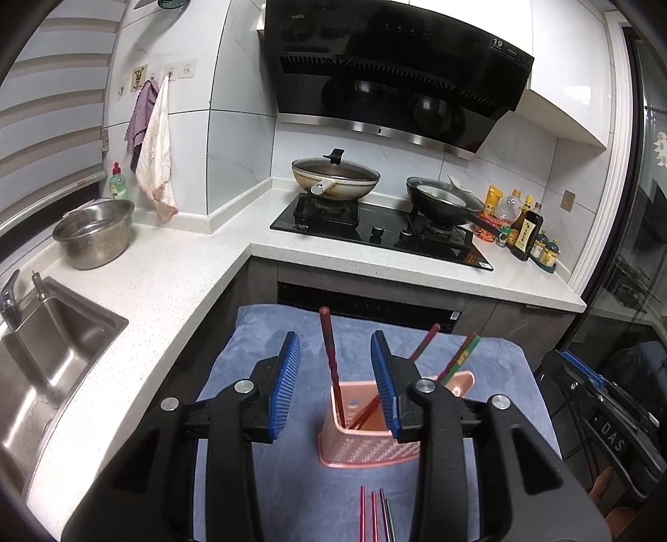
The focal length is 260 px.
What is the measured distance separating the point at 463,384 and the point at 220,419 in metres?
0.330

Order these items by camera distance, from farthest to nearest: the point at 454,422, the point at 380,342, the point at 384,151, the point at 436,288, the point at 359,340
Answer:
the point at 384,151 → the point at 436,288 → the point at 359,340 → the point at 380,342 → the point at 454,422

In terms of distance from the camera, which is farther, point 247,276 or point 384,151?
point 384,151

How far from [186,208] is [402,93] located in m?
0.865

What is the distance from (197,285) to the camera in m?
0.488

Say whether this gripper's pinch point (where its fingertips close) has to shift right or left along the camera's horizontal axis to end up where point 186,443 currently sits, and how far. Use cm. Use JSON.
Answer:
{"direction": "left", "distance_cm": 4.6}

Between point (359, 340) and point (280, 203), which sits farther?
point (280, 203)

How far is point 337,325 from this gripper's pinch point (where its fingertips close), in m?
0.417

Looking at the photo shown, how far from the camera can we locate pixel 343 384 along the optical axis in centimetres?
26.1

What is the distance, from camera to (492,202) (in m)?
1.070

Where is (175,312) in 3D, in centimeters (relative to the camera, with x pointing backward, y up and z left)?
(-40.9, -7.7, 29.7)

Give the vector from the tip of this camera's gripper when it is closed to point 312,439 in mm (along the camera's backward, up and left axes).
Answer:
(-191, -216, 32)

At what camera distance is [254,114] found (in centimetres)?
78.5

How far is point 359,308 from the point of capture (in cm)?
78.1

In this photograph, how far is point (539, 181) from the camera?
3.291 feet

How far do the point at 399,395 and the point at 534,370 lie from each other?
53.65 inches

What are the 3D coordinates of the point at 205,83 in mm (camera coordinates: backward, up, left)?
(-469, 484, 332)

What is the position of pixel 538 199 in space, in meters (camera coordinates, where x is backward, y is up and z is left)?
(-1.050, 0.398, -1.138)

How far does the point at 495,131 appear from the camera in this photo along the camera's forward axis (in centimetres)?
92.8

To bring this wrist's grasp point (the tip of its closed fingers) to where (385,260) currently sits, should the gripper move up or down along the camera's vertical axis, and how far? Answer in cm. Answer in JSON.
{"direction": "up", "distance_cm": 6.4}

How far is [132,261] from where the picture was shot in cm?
50.6

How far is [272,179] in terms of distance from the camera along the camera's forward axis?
1.163m

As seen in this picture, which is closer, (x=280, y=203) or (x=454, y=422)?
(x=454, y=422)

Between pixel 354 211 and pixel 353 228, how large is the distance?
11.7cm

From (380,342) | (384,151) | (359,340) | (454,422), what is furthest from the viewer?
(384,151)

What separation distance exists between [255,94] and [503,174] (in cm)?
118.8

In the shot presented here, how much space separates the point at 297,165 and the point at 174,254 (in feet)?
1.655
